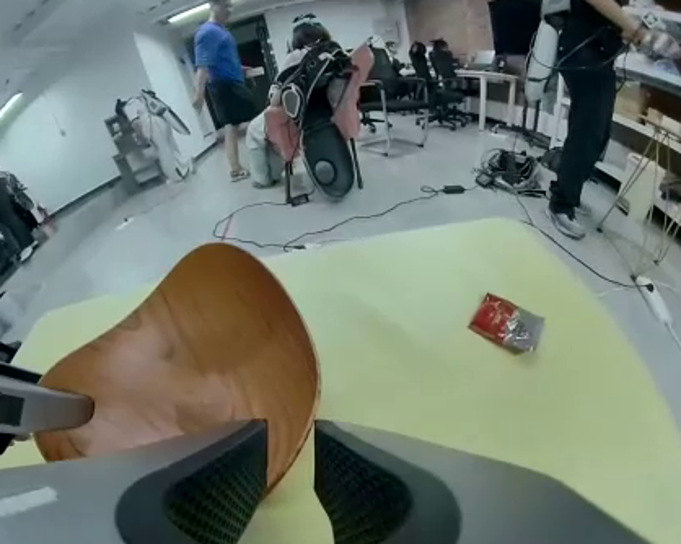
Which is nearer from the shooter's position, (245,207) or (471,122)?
(245,207)

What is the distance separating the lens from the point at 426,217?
126.0cm

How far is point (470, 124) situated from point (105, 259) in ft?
14.877

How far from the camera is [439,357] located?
0.217 metres

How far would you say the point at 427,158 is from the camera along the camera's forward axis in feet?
6.600

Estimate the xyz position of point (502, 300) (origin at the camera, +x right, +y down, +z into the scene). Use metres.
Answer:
(0.179, 0.027, 0.256)

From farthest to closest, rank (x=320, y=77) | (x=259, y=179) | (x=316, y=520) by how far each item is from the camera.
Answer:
(x=259, y=179), (x=320, y=77), (x=316, y=520)

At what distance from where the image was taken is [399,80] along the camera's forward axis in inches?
81.24

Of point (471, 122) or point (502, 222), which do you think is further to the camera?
point (471, 122)

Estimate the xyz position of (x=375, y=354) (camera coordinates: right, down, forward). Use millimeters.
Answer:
(34, 76, 224)

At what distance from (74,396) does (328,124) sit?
154.5 centimetres

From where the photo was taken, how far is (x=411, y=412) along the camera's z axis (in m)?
0.181

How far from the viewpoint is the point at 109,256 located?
4.880 ft

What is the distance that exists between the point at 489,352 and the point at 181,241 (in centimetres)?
171.3

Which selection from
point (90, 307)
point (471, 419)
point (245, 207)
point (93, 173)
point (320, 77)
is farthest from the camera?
point (93, 173)

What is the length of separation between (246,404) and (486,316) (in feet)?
0.790

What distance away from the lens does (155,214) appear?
1.993 m

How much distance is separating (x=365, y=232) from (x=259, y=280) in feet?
3.388

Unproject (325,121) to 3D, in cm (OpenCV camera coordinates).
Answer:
(-6.0, -85.1, 130.4)

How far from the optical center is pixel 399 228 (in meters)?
1.190

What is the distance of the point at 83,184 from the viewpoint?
2851 millimetres

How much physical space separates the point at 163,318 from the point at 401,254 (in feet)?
0.968

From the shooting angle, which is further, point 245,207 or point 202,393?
point 245,207
